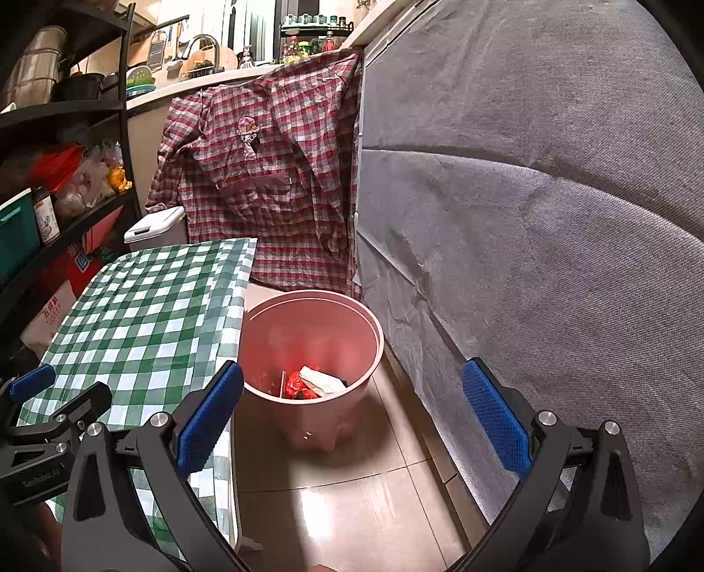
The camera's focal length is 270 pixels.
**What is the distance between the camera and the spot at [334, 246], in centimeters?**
roughly 75.1 centimeters

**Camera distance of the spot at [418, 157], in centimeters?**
roughly 31.4 centimeters

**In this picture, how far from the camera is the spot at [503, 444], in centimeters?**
roughly 7.0 centimeters

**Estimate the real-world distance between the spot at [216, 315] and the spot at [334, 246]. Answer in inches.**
roughly 16.9 inches

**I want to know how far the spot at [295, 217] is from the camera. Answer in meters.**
roughly 0.821 meters

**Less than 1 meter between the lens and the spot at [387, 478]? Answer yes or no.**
yes

